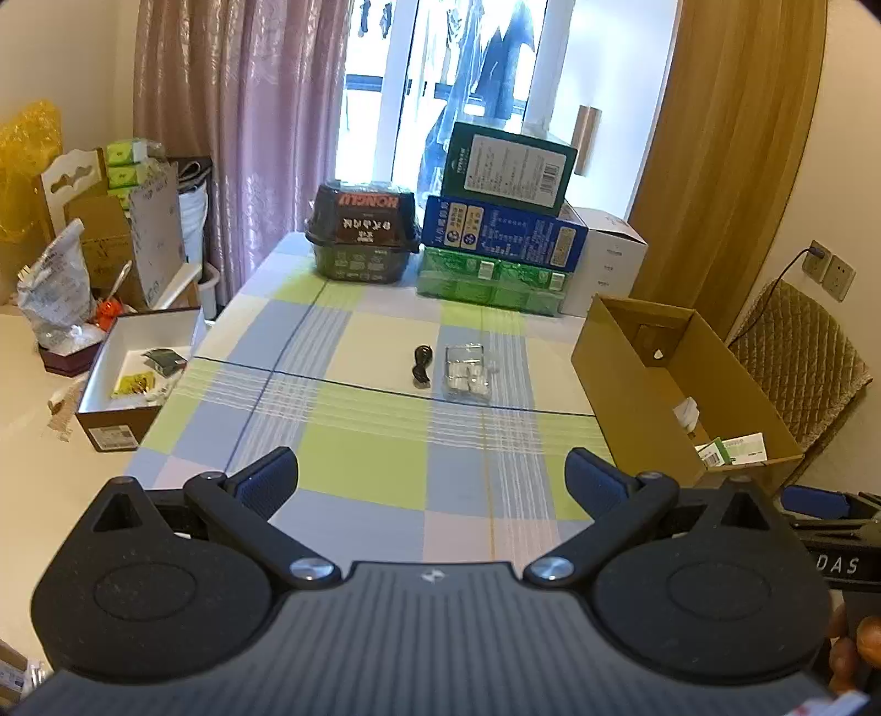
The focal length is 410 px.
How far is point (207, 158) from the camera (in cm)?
137.1
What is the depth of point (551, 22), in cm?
123.1
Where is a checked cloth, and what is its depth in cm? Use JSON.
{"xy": [364, 441], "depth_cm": 46.5}
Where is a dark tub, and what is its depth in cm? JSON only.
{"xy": [359, 237], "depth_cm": 66.9}
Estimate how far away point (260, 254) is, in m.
1.707
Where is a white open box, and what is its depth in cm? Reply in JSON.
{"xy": [129, 380], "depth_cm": 77.0}
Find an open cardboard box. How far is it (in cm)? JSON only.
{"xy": [633, 380], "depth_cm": 46.2}
